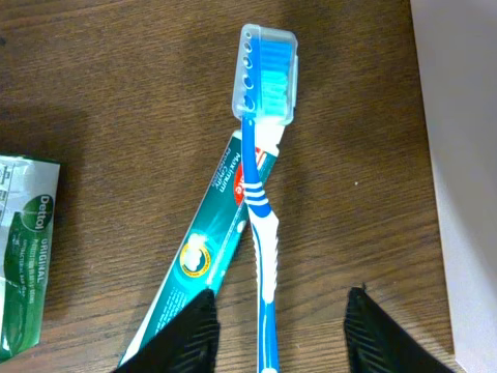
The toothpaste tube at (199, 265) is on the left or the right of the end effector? left
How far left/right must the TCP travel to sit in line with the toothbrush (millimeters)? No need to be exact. left: 6 millimetres
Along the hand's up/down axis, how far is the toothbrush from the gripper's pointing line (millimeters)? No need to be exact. up: 55 millimetres
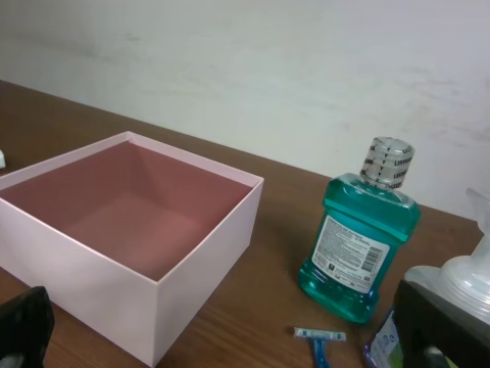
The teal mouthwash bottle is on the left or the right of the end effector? right
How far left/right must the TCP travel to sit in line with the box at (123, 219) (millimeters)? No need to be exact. left: 114 millimetres
